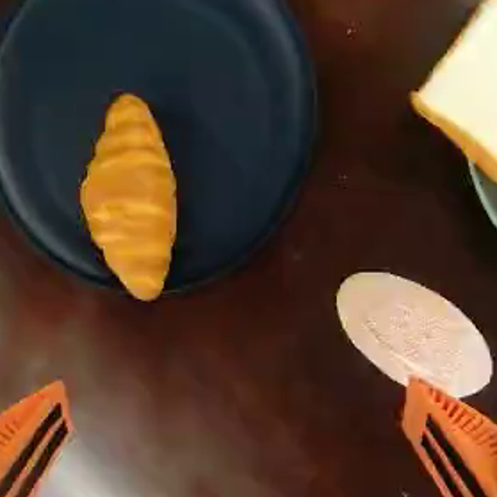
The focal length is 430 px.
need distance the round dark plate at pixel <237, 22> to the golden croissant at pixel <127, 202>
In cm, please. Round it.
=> 16
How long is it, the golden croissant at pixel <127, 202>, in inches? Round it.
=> 6
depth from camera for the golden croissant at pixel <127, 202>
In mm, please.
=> 286
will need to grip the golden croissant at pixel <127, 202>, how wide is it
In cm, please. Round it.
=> 6
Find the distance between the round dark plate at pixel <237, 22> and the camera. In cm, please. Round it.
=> 31
